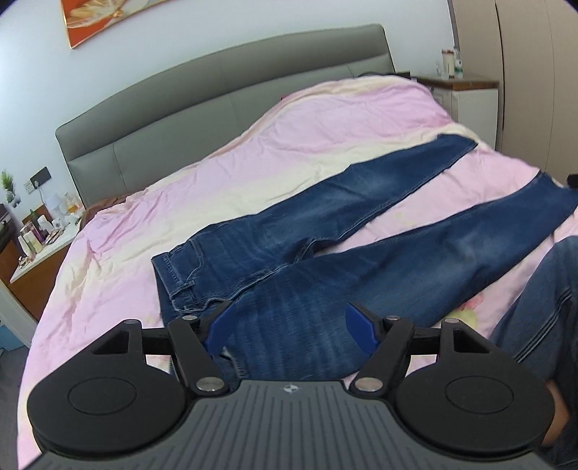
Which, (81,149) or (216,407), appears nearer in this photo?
(216,407)

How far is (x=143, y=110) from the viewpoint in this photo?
3.351 ft

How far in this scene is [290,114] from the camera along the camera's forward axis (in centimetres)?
99.8

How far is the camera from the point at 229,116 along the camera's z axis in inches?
43.56

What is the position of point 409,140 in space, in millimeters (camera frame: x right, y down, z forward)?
(404, -357, 839)

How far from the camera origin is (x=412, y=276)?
0.428m

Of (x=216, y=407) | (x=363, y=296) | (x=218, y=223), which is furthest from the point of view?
(x=218, y=223)

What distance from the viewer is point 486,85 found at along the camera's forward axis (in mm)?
1219

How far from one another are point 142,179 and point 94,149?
1.150ft

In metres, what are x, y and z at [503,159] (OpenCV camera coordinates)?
(0.689, -0.272, 0.659)

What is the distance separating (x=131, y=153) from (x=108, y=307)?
0.867 metres

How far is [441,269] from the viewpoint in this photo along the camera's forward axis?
0.417 metres

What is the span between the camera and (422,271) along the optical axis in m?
0.428

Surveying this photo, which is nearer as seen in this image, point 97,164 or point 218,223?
point 218,223

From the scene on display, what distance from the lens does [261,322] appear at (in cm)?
40.1

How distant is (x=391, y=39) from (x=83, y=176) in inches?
77.74

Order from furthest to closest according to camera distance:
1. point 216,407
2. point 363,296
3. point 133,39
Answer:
point 133,39 > point 363,296 > point 216,407

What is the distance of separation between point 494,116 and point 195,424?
216.3 cm

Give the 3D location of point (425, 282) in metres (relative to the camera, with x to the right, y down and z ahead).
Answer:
(0.219, 0.068, 0.411)

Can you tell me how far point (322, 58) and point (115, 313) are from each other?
1.387 metres

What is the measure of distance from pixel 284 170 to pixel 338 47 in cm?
91.7

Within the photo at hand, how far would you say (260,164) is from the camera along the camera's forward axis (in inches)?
33.83

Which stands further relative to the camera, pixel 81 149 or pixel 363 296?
pixel 81 149
